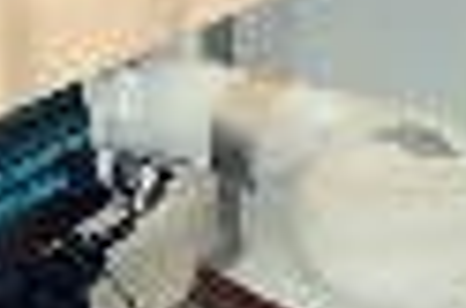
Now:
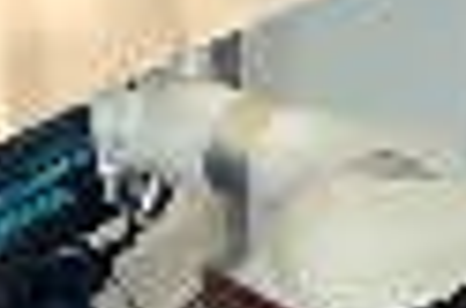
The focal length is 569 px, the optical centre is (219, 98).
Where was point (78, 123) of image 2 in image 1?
[73, 101]
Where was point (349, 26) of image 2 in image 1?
[347, 3]
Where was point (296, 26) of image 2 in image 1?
[292, 9]
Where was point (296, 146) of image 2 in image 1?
[303, 126]
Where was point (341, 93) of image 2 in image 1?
[339, 86]
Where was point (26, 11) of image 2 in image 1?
out of view
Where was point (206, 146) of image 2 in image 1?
[208, 127]
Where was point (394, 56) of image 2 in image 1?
[393, 47]
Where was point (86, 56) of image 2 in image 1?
[82, 31]
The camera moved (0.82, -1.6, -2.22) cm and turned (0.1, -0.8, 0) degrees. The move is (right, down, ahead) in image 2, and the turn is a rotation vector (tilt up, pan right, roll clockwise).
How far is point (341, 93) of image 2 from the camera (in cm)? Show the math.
Match in image 1: (339, 86)
Lens distortion: small
With the camera's turn undone = (339, 86) rotated by (-0.1, 0.8, 0) degrees = (347, 87)
Parallax in x = 347 - 341 = 6 px, too small to triangulate
Depth ≈ 137.5 cm
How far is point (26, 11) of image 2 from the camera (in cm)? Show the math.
Match in image 1: out of view, so can't triangulate
Depth ≈ 38.5 cm
